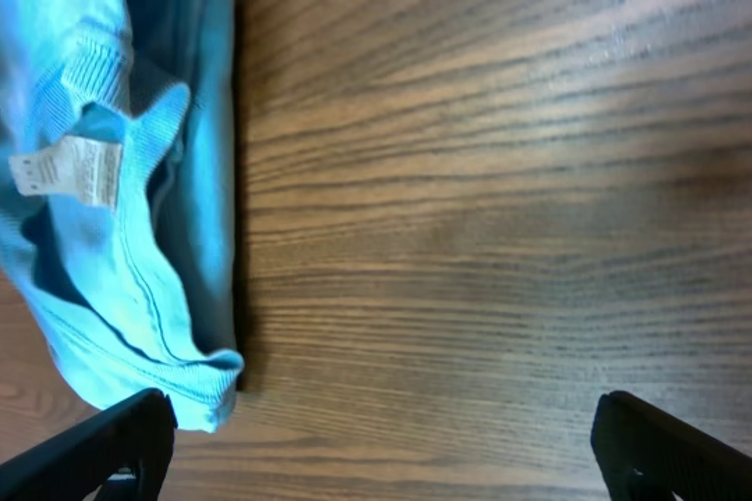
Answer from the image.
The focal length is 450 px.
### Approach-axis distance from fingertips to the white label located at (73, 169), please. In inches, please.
4.3 inches

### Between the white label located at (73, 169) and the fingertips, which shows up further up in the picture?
the white label located at (73, 169)

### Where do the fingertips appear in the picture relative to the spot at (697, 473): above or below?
above

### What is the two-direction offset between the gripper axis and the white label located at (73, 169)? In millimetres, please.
129 millimetres to the left / 24 millimetres up

